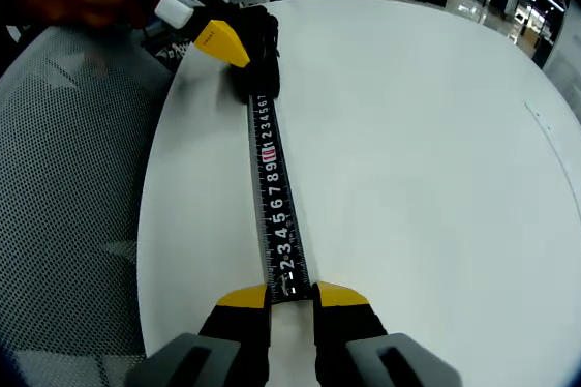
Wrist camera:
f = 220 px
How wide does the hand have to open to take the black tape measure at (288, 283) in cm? 2.3
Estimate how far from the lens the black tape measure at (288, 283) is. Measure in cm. 11.2
